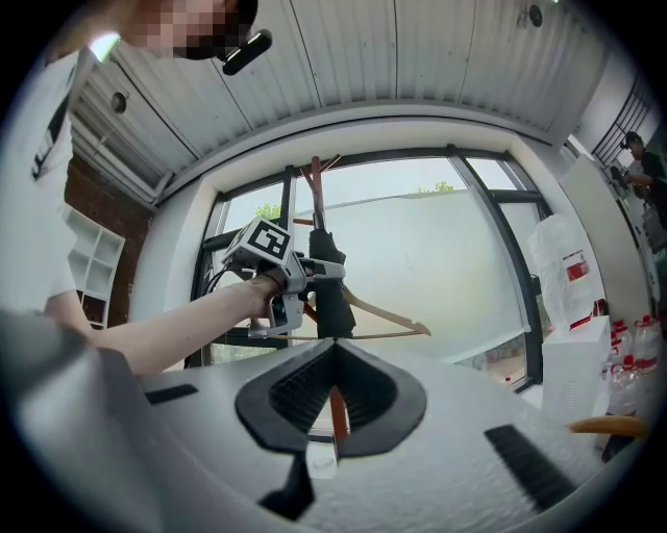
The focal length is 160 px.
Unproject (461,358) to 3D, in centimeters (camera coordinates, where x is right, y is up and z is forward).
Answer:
(73.4, -57.8, 69.4)

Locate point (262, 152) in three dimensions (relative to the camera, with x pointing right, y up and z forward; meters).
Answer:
(-0.692, 1.008, 1.209)

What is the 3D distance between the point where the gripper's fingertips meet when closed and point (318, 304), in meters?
0.190

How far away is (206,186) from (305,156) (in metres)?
1.131

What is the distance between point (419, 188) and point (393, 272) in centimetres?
77.8

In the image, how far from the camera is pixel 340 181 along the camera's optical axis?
1.326m

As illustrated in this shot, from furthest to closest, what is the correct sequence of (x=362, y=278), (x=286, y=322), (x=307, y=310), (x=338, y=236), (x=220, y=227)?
(x=220, y=227)
(x=338, y=236)
(x=362, y=278)
(x=307, y=310)
(x=286, y=322)

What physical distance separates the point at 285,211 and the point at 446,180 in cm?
142.1

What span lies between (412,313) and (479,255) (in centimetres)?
65.3

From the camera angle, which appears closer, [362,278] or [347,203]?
[362,278]

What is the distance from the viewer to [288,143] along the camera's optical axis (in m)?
1.169

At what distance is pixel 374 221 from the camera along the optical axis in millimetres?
1105

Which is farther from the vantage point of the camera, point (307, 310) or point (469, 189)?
point (469, 189)

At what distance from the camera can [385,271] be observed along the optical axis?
37.96 inches

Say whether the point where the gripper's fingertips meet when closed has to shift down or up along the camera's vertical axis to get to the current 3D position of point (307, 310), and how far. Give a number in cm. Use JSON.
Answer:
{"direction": "down", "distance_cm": 4.3}

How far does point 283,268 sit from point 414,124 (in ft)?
5.429

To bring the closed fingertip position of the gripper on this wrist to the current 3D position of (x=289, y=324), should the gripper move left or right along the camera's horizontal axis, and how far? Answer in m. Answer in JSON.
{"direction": "left", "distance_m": 0.056}

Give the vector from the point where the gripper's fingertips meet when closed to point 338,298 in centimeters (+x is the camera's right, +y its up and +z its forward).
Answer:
(1.0, -1.8, 18.7)

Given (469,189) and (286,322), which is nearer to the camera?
(286,322)

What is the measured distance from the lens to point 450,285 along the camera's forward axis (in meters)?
0.850

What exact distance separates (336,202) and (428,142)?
114.1 centimetres

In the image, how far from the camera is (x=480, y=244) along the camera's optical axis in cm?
89.2

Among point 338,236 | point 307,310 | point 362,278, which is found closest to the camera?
point 307,310

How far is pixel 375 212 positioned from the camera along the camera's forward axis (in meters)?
1.128

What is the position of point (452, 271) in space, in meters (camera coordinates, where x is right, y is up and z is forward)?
(0.746, -0.066, 0.877)

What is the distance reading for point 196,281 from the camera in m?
1.145

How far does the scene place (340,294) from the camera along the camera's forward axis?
0.980 ft
